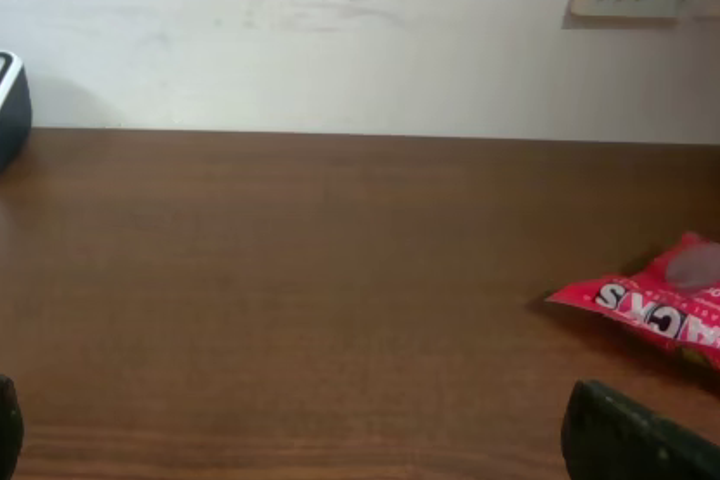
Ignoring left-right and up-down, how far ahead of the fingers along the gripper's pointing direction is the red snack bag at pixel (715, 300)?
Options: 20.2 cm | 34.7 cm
20.2 cm
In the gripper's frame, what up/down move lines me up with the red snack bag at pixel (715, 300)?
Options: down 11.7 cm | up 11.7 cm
down 11.7 cm
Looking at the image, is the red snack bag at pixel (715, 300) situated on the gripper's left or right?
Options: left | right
right
